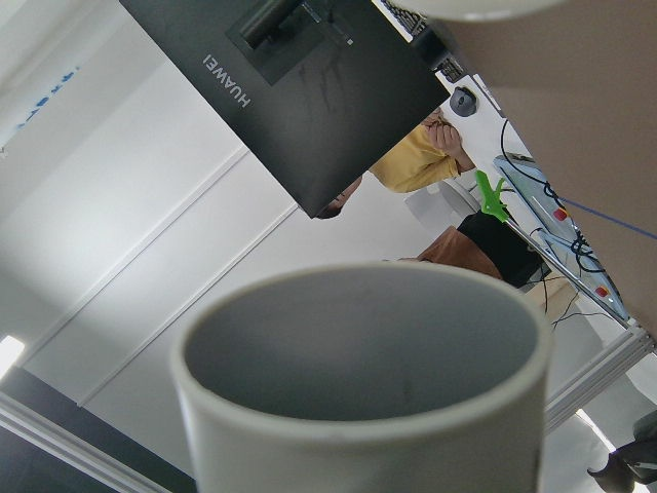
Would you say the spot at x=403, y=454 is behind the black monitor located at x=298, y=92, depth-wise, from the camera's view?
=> No.
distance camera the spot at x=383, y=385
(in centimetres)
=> 15.4 cm.
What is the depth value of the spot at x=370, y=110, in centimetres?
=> 79.9 cm.
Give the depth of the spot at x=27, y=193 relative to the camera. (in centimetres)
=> 249.4 cm.
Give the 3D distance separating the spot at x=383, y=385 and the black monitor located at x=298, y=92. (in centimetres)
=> 71.5 cm.
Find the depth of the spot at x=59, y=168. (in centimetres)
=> 248.1 cm.
